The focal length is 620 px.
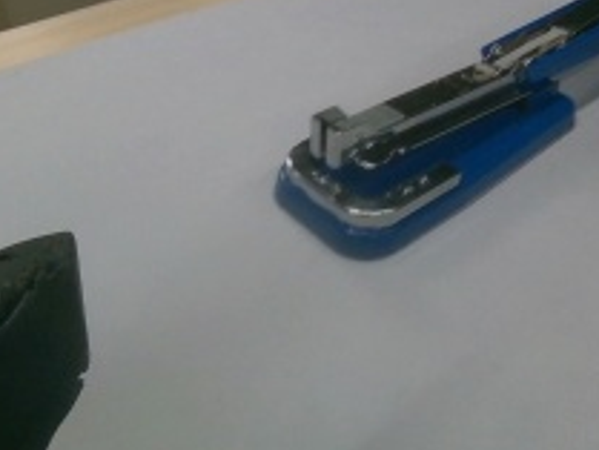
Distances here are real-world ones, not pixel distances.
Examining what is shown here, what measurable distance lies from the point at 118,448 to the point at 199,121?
0.156m

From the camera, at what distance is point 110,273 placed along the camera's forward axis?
0.685 feet

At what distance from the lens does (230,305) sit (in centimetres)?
19.7

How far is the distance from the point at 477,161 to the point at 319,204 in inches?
2.58

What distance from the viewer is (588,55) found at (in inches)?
10.78

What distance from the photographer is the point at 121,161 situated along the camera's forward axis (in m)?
0.257

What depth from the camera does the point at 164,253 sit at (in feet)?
0.708

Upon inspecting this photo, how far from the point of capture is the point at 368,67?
1.022 feet

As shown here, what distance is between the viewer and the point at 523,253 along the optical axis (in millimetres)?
212

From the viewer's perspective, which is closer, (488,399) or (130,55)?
(488,399)

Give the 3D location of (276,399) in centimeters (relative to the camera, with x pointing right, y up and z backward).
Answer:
(-0.6, -4.8, -17.2)

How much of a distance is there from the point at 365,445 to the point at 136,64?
23.4 cm

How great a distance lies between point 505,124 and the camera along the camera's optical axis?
250 millimetres

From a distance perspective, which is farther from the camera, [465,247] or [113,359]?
[465,247]

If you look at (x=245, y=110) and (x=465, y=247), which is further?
(x=245, y=110)

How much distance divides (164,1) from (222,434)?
35.2cm

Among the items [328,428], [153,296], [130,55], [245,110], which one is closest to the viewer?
[328,428]

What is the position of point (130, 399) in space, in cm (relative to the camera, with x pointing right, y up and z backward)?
(-4.7, -4.9, -17.3)

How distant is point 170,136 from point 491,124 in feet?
0.440

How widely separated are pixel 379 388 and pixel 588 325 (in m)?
0.069

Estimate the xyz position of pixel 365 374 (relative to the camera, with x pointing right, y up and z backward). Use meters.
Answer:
(0.019, -0.042, -0.178)

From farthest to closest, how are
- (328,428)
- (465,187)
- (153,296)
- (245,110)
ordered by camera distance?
(245,110) > (465,187) > (153,296) > (328,428)

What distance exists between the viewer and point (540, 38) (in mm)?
261
